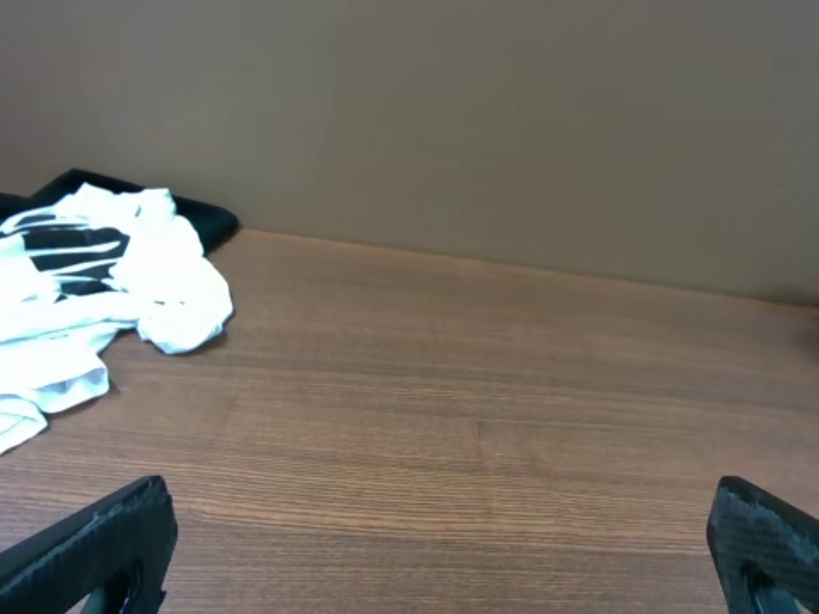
[request] Looking at this frame, how far are the fingertips from the white cloth at (4,340)?
[reply] 36.4 cm
